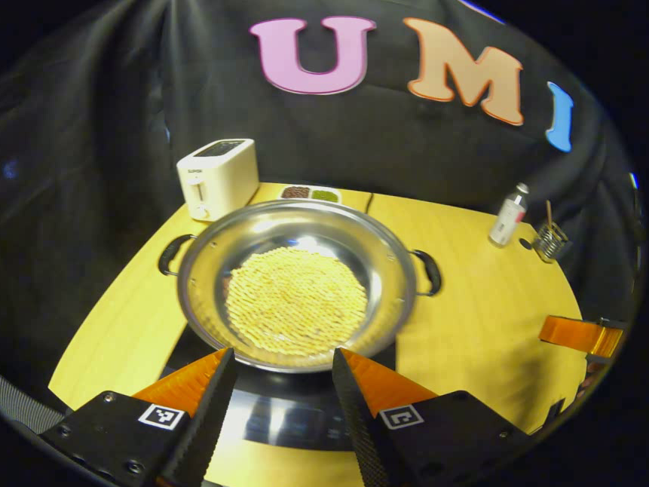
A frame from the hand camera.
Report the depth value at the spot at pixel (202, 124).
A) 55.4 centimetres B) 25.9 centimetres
A)
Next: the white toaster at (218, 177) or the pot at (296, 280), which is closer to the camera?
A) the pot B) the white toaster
A)
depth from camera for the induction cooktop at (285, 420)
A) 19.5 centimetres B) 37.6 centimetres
A)
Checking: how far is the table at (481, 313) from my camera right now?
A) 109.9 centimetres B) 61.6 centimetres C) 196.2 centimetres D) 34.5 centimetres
D)
